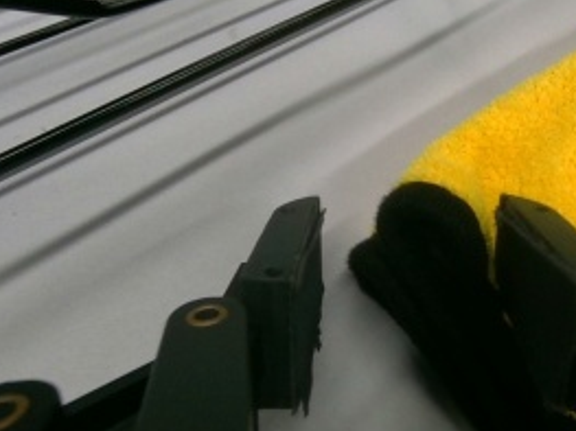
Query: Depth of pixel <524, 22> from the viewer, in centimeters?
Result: 15.8 centimeters.
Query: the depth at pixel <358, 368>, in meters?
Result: 0.109 meters.
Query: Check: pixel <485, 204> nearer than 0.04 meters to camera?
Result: Nope.
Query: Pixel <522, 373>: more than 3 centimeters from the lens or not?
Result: Yep.
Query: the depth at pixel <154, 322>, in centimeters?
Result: 11.3 centimeters.
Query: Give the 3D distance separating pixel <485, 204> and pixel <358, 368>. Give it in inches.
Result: 1.9 inches.
